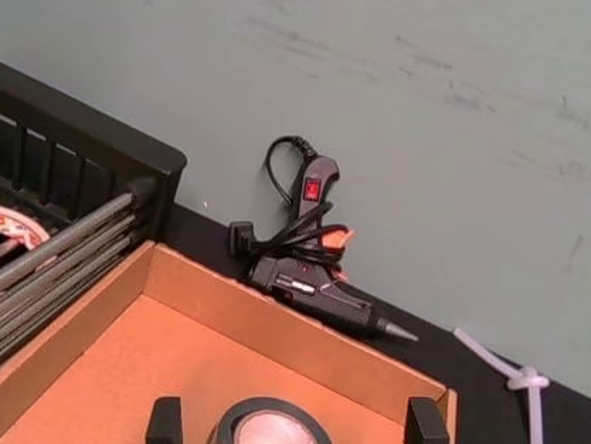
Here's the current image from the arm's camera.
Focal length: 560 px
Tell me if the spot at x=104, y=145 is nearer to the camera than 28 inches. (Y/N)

Y

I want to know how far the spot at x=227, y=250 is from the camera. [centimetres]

43 centimetres from the camera.

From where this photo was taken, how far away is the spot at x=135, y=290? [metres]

It's roughly 0.34 metres from the lens.

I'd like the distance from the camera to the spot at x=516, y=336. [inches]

Roughly 16 inches from the viewpoint.

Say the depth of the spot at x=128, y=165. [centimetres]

The camera is 32 centimetres from the spot at x=128, y=165.

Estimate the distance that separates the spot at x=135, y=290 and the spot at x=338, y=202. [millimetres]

I get 162 millimetres.

